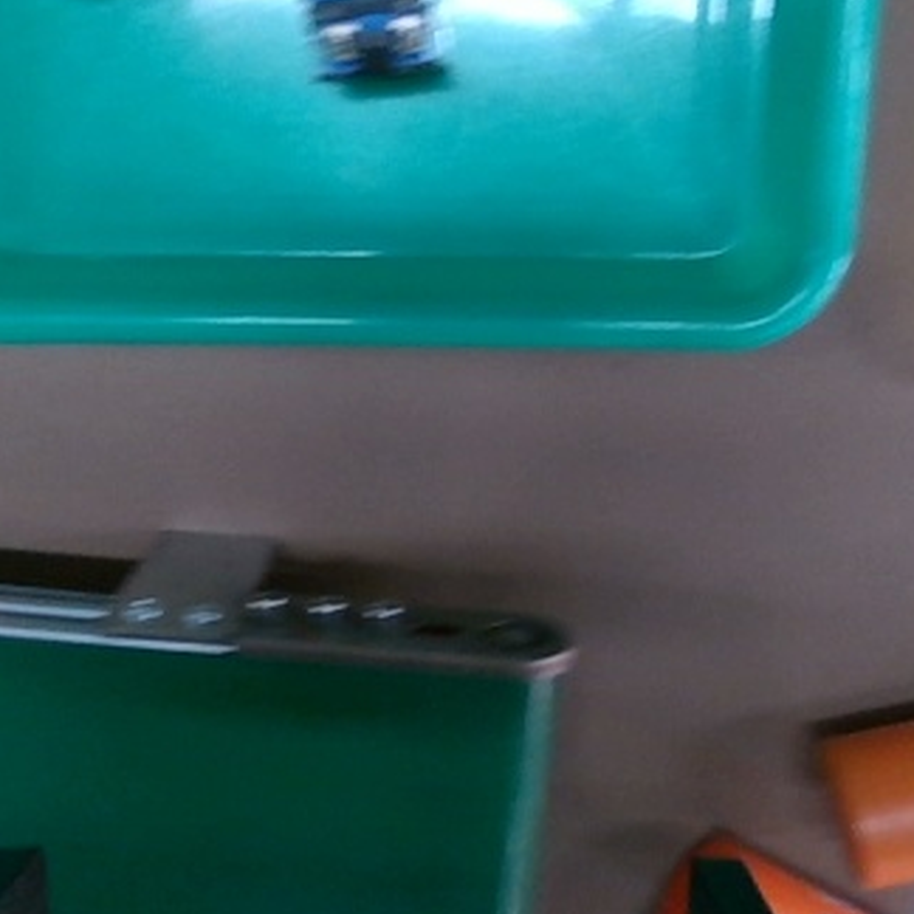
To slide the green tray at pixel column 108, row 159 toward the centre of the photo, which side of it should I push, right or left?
Left.
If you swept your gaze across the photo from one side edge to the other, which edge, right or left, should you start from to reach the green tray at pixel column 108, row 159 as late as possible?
Right.
